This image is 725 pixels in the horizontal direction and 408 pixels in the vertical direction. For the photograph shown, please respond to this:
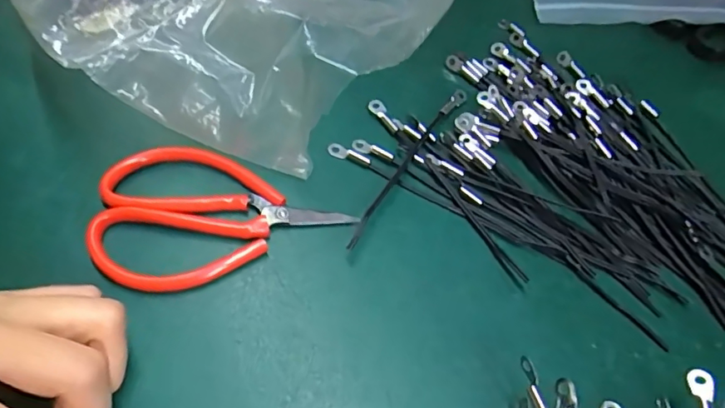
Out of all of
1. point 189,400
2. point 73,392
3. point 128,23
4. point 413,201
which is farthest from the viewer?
point 413,201

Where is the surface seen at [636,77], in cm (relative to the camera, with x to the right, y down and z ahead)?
(19.2, -8.9, 35.7)

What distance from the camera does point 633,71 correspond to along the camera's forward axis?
357 mm

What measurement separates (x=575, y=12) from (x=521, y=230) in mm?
179

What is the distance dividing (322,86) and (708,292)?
0.203m

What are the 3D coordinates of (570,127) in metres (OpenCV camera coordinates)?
(0.114, -0.042, 0.279)

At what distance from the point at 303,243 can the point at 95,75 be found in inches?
4.46

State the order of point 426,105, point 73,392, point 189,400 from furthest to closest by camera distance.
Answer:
point 426,105
point 189,400
point 73,392

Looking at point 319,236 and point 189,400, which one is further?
point 319,236

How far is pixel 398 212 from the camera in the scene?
252 mm

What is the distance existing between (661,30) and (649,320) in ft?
0.708

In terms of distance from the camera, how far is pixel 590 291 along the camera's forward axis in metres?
0.236

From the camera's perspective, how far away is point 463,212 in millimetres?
252

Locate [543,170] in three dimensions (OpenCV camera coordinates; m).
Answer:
(0.094, -0.017, 0.265)

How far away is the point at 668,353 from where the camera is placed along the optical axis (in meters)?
0.221

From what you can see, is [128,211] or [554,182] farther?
[554,182]

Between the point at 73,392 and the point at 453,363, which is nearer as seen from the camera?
the point at 73,392

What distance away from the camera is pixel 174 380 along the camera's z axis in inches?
7.89

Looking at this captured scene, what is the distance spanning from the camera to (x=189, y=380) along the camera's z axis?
0.201 m

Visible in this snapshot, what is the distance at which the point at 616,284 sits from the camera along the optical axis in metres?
0.236

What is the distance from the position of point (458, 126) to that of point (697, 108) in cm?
15.5

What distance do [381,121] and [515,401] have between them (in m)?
0.154

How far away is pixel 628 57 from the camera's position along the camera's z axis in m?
0.352
